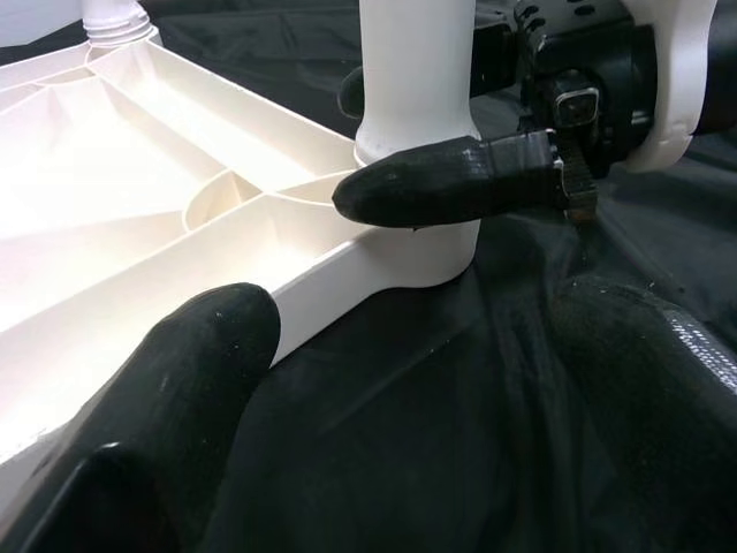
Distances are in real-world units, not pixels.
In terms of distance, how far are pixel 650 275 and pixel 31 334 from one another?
231 mm

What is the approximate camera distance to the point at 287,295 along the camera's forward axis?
0.549 ft

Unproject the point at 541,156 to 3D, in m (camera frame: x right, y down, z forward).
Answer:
(0.049, -0.034, 0.135)

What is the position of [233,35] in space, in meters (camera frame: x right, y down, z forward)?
(-0.123, -0.212, 0.410)

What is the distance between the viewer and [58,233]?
0.630ft

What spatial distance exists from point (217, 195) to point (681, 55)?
0.175 metres

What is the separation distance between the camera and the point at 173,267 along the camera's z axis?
0.174 meters

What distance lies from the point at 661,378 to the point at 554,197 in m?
0.084

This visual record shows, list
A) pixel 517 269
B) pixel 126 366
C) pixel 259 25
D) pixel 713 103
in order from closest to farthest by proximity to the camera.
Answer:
1. pixel 126 366
2. pixel 713 103
3. pixel 517 269
4. pixel 259 25

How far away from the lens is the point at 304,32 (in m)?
0.397

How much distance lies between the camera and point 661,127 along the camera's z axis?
5.18 inches

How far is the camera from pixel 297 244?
0.666ft

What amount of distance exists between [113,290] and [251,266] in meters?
0.053

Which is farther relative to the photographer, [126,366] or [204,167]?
[204,167]

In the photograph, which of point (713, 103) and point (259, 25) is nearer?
point (713, 103)

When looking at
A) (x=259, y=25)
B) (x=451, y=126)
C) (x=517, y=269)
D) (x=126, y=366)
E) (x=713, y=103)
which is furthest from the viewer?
(x=259, y=25)

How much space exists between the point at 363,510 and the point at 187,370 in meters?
0.092

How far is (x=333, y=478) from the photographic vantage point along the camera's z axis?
0.470 feet

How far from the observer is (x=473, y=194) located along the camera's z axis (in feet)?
0.461

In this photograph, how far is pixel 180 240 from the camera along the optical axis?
0.575 ft

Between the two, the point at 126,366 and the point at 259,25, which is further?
the point at 259,25

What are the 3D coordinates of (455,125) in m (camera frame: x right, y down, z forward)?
(0.028, -0.052, 0.160)

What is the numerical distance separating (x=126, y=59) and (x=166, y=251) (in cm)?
23.4
